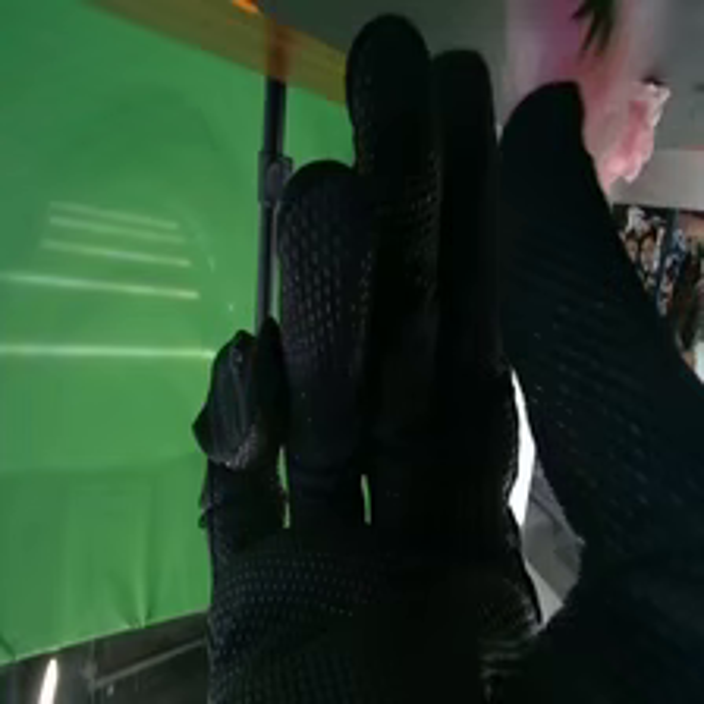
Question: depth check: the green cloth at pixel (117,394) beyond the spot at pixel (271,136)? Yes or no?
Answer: yes

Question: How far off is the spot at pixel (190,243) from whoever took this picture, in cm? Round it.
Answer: 109 centimeters

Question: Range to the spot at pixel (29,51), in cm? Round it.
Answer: 85 centimeters

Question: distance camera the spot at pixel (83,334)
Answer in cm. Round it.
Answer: 99 centimeters

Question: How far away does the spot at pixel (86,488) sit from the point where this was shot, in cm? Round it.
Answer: 105 centimeters

